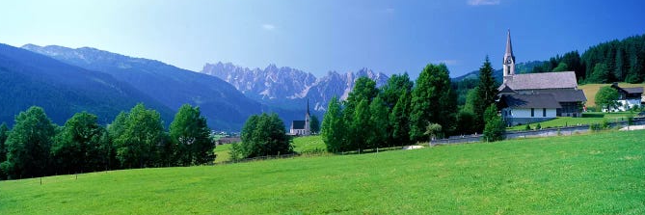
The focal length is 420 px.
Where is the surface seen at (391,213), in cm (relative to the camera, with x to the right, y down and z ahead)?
(296, 452, 1786)

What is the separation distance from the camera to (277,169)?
4243 centimetres

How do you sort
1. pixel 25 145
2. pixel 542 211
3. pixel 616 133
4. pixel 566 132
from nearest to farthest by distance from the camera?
pixel 542 211 → pixel 616 133 → pixel 566 132 → pixel 25 145

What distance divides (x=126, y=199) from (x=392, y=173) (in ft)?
61.0

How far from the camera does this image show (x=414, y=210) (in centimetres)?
1777

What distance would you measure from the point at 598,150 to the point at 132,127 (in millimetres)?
67109

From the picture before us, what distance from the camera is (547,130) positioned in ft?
179

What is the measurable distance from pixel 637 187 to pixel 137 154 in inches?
2738

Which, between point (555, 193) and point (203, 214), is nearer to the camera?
point (555, 193)

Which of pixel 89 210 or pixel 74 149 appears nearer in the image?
pixel 89 210

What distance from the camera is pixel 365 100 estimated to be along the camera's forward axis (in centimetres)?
7363

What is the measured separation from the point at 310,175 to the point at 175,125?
50547 millimetres

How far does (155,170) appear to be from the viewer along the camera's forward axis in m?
53.1

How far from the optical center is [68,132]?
71.3 metres

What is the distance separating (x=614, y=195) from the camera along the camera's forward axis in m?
15.8

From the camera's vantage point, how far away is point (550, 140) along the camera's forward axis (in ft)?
138

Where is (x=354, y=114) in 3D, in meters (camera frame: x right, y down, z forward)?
(5.60, 1.19, 73.90)

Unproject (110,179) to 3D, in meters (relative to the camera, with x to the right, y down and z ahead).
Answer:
(-22.09, 7.53, 43.29)

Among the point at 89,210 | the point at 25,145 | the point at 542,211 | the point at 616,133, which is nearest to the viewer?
the point at 542,211

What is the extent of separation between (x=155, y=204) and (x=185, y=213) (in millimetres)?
4527

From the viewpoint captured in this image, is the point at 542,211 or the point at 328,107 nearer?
the point at 542,211

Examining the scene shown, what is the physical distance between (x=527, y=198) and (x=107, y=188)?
32818mm

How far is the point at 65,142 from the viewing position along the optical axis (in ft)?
230
